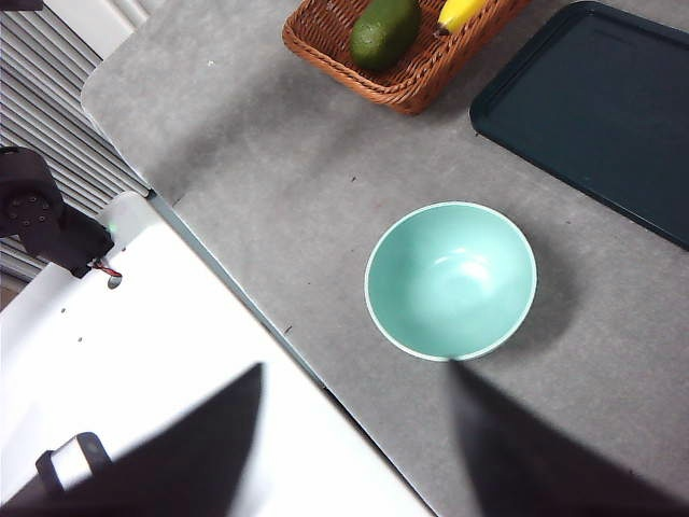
Operator: The dark tray at [589, 102] vs. the teal bowl at [450, 282]: which is farther from the gripper fingertips?
Robot: the dark tray
Operator: Sideways direction to move the gripper away from the avocado?
Robot: left
Operator: Quick check: if the gripper pushes 20 centimeters straight ahead, do the fingertips go beyond the avocado?
Robot: no
Operator: Which vertical direction in the frame gets the avocado over to the teal bowl at [450, 282]?
Robot: down
